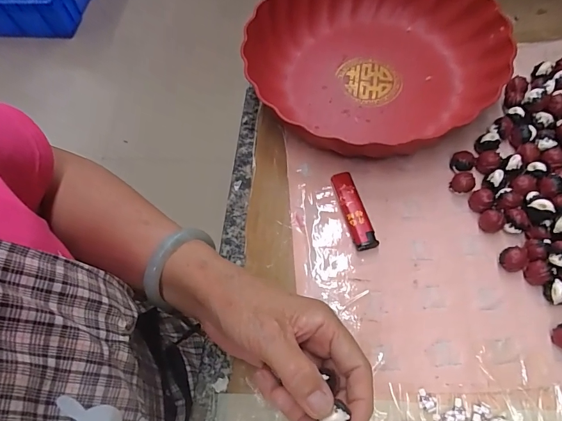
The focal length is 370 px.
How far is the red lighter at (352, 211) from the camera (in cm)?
32.7
